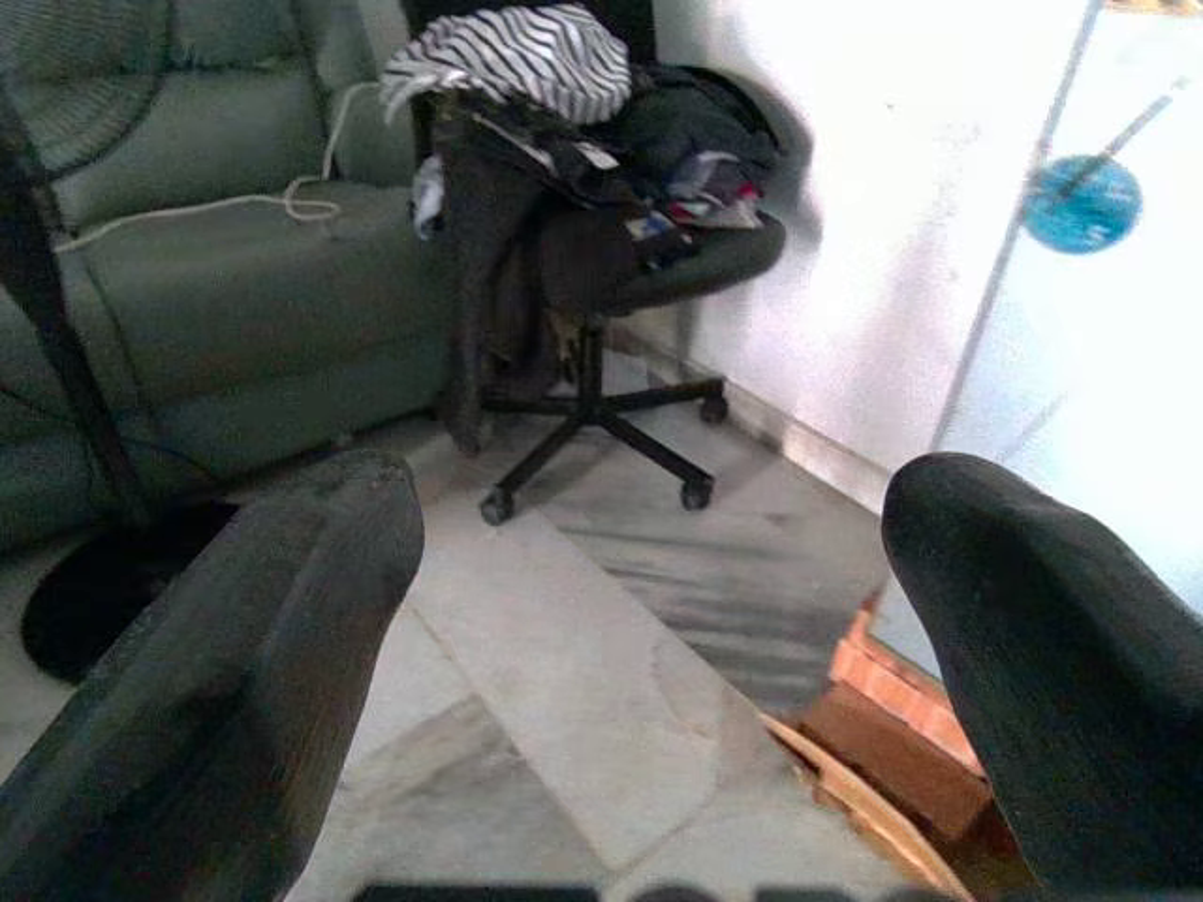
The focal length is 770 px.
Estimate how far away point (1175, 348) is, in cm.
52.6
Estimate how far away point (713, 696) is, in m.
1.001
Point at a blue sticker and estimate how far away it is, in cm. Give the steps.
Position in the image: (1083, 202)
Opposite edges: (1083, 156), (1083, 252)
Span in the image = 252 - 156 = 96 px
Real span ~ 6.6 cm
Distance from the camera = focal length * real span / span in the image = 770 * 6.6 / 96 = 52.9 cm
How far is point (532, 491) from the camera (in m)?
1.324
